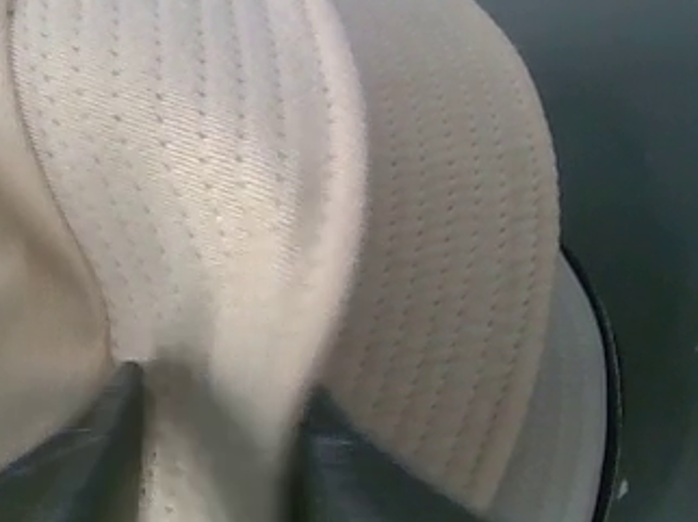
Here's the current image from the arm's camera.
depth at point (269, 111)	13.6 centimeters
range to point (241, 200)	13.2 centimeters
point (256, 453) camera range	12.6 centimeters
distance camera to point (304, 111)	13.6 centimeters
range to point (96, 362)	14.6 centimeters
